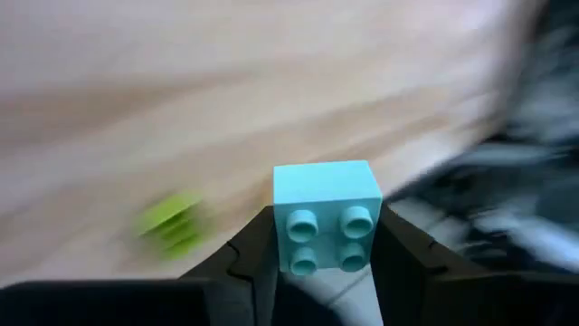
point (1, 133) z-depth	0.129 m
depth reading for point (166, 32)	0.155 m
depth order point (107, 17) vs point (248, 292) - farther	point (107, 17)
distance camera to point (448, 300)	0.052 m
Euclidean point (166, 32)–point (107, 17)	0.027 m
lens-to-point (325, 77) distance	0.239 m
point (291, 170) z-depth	0.092 m
